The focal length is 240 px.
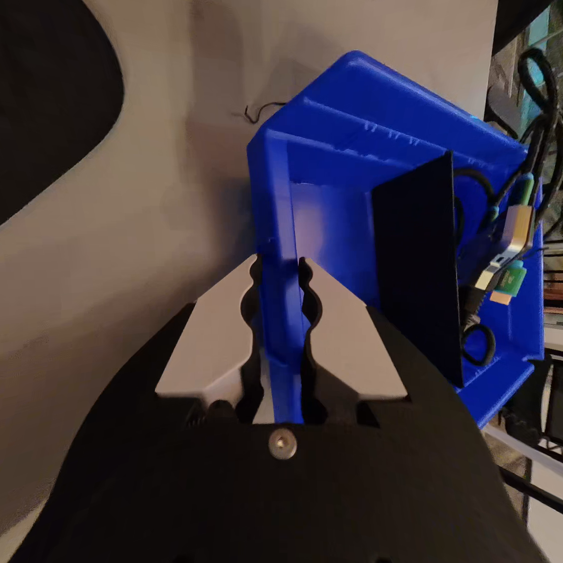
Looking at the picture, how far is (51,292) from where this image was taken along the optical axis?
124 millimetres

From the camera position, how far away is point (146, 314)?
147 millimetres

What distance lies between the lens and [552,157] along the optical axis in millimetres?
2771

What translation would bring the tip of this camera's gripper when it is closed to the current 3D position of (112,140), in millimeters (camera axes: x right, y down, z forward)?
(-98, -67, -16)

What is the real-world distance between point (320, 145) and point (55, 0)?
0.14 metres

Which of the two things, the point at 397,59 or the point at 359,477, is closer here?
the point at 359,477

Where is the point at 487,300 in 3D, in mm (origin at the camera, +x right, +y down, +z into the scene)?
(278, 26, 319)

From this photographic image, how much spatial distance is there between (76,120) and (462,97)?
2.171ft

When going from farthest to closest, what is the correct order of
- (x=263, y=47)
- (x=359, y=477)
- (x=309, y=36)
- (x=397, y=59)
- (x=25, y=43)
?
(x=397, y=59) → (x=309, y=36) → (x=263, y=47) → (x=25, y=43) → (x=359, y=477)

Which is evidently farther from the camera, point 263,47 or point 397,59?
point 397,59

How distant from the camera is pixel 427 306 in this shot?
0.21 metres

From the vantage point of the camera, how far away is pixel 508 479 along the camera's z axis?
134.5cm

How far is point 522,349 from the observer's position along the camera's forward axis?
0.29m

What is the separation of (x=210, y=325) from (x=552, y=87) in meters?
0.30

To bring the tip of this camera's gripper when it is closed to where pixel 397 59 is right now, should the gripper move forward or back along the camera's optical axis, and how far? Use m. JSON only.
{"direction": "forward", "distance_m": 0.138}

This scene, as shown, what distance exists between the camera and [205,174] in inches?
6.50

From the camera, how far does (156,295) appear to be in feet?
0.49

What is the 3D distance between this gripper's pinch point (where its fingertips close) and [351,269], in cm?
10.7

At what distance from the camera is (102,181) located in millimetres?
135

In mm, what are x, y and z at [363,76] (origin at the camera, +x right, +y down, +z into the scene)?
(38, -95, 110)

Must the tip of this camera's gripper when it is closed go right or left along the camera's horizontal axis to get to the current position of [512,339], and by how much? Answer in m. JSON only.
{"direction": "right", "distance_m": 0.291}

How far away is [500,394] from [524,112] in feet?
13.20

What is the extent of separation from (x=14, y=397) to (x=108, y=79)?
17.1 centimetres

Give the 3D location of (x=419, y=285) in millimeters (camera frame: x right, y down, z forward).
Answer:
(124, 3, 213)

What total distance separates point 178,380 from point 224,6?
0.818ft

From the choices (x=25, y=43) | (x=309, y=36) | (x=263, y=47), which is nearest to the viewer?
(x=25, y=43)

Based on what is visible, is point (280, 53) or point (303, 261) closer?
point (303, 261)
